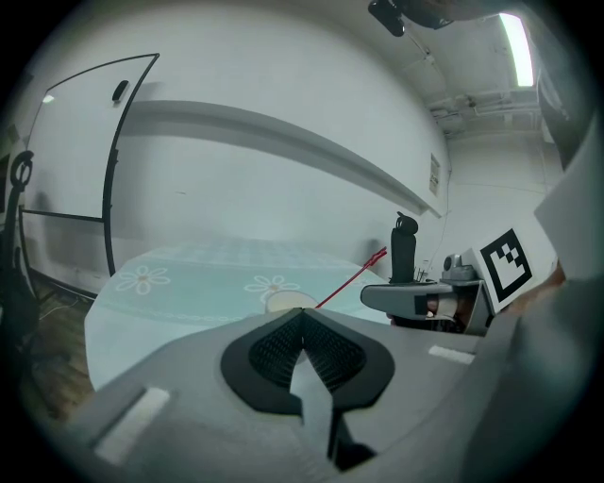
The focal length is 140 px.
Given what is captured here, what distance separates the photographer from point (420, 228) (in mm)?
1832

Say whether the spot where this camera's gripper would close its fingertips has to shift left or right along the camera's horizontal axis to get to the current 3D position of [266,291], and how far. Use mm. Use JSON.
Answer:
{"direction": "left", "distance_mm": 109}

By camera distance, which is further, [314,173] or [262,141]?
[314,173]

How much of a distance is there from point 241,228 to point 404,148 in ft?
5.870

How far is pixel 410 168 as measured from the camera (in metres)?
1.281

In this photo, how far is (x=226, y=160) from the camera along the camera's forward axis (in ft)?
2.529

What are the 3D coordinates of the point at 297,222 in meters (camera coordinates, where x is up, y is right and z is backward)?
(0.135, -0.036, -1.060)

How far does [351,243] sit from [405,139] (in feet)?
4.414

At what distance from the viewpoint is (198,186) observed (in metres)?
0.740

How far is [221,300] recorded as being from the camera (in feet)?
1.000

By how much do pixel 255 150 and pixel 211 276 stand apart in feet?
2.734

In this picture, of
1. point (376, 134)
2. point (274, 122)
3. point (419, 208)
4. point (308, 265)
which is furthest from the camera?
point (419, 208)

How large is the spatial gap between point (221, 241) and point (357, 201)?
1.151 metres

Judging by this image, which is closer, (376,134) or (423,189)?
(376,134)

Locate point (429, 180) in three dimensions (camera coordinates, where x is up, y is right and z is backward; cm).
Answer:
(85.5, 182.5, -155.2)

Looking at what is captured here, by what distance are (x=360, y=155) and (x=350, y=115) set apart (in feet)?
1.090

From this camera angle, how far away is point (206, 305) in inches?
10.80

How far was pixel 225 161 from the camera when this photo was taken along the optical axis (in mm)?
770

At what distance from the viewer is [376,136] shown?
100.0cm

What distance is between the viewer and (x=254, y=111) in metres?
0.623

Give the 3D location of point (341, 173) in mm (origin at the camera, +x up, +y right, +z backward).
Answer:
(568, 326, -1118)

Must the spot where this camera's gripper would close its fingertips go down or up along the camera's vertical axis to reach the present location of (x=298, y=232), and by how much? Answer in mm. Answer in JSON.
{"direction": "up", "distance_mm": 111}

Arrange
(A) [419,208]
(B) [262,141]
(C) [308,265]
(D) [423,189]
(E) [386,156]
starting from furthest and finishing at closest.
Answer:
(A) [419,208] → (D) [423,189] → (E) [386,156] → (B) [262,141] → (C) [308,265]

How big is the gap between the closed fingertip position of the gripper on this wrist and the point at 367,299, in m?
0.094

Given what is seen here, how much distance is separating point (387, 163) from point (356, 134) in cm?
43.0

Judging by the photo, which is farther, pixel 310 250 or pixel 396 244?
pixel 396 244

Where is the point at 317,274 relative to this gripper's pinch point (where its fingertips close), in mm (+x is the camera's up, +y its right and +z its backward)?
(-90, 54, -462)
